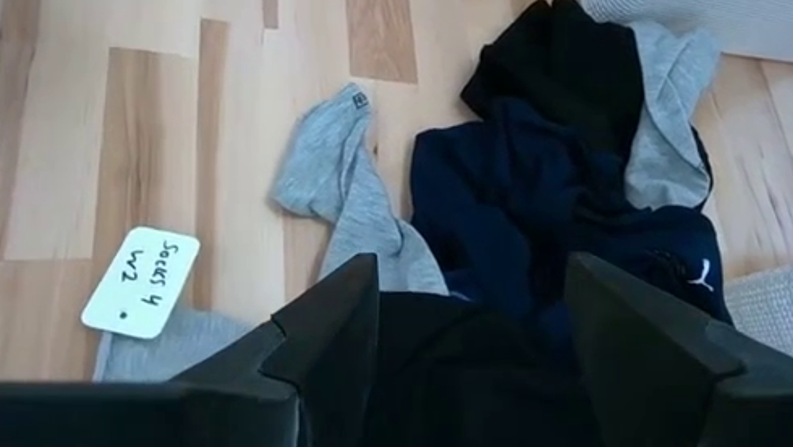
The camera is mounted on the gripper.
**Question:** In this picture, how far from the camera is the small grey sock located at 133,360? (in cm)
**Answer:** Approx. 21.9 centimeters

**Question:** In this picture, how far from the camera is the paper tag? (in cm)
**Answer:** Approx. 23.2 centimeters

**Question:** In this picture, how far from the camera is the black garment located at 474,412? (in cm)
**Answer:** Approx. 22.6 centimeters

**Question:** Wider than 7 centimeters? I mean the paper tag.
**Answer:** No

